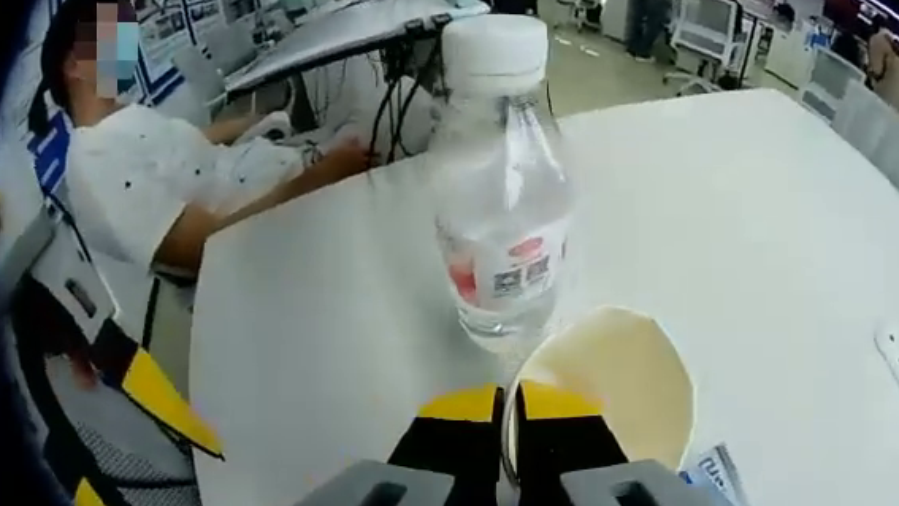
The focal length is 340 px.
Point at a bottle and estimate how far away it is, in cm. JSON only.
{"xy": [500, 180], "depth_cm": 10.4}
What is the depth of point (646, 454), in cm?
10.1
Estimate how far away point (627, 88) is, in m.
2.403
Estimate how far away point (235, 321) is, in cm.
20.3
